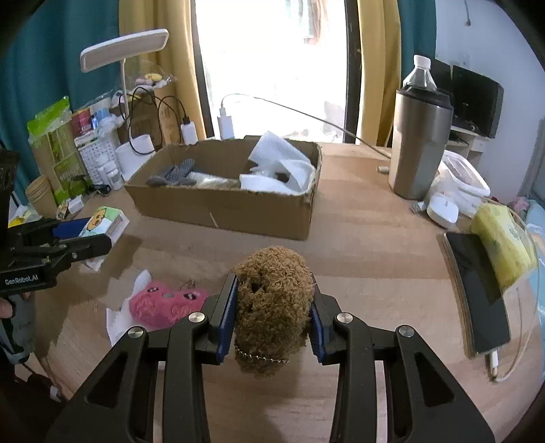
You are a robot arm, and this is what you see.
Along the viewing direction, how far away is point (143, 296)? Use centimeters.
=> About 14.9 cm from the camera.
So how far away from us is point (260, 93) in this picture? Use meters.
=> About 1.870 m from the camera.
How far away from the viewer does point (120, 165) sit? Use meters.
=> It's about 0.378 m away.
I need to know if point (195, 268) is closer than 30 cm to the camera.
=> Yes
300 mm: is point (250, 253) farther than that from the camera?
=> No
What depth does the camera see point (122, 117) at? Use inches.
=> It's 14.7 in away.
